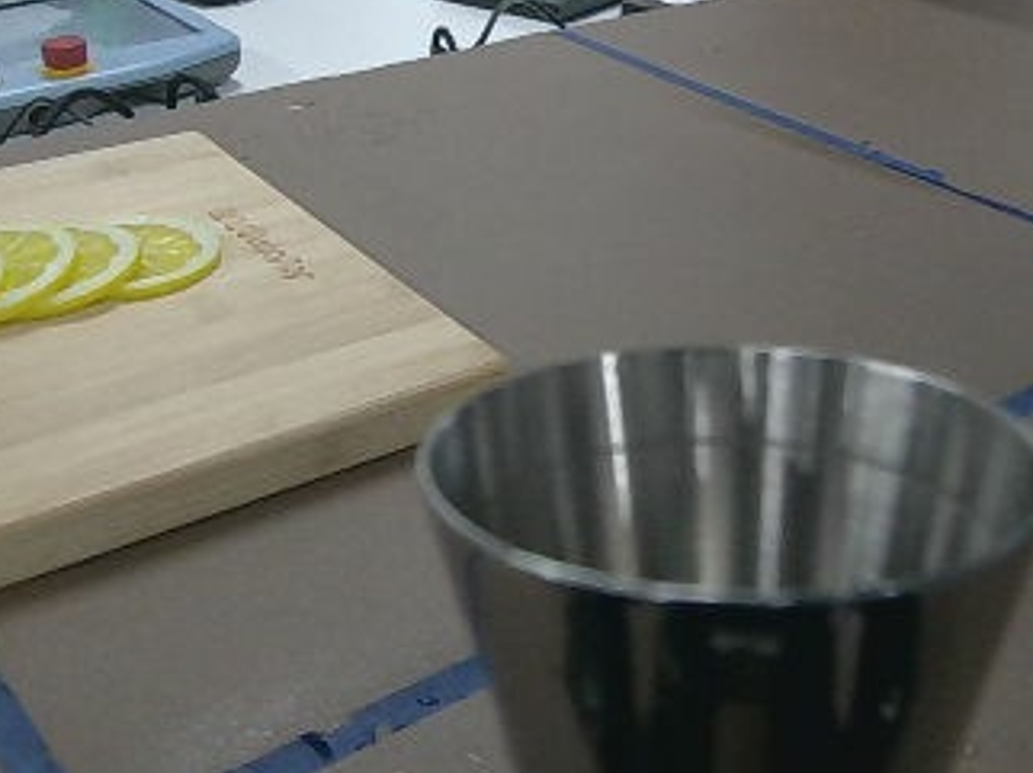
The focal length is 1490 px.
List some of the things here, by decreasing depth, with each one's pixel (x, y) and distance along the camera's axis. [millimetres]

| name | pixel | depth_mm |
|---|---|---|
| yellow lemon slice | [178, 251] | 486 |
| yellow lemon slice | [107, 254] | 471 |

